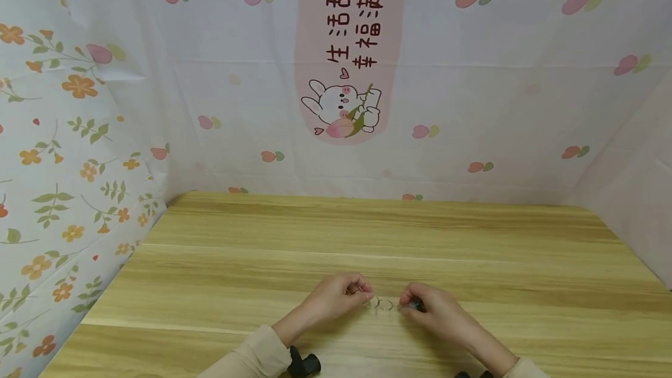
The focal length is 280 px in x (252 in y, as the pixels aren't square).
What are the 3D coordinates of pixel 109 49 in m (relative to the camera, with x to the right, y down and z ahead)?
(-0.329, -0.224, 0.396)

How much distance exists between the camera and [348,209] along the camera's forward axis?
668 millimetres

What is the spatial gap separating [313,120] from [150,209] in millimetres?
415

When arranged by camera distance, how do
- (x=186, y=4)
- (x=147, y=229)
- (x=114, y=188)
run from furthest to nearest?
(x=147, y=229) > (x=114, y=188) > (x=186, y=4)

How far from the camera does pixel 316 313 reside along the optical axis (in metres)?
0.390

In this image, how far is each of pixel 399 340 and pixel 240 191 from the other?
492mm

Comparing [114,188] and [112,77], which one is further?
[114,188]

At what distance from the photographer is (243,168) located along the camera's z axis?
0.650m

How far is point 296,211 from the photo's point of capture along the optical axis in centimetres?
66.4

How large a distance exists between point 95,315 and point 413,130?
2.124 ft

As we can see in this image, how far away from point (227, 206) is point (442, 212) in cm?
50.6

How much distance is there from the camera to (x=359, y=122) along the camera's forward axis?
54.6 centimetres

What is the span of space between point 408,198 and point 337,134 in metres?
0.263

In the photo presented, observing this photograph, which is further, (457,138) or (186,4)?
(457,138)

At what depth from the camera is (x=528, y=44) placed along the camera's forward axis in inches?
16.29

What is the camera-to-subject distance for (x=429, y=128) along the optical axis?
0.540m

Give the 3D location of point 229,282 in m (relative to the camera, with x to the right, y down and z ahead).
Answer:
(-0.194, 0.188, 0.518)

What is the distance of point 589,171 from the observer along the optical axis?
2.001ft

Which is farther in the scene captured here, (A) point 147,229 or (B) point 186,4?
(A) point 147,229

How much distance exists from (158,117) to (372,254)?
50.3 centimetres

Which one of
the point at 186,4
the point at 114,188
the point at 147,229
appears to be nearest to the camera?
the point at 186,4

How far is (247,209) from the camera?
0.665m

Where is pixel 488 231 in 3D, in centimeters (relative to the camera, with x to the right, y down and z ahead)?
(32.5, 10.1, 61.5)
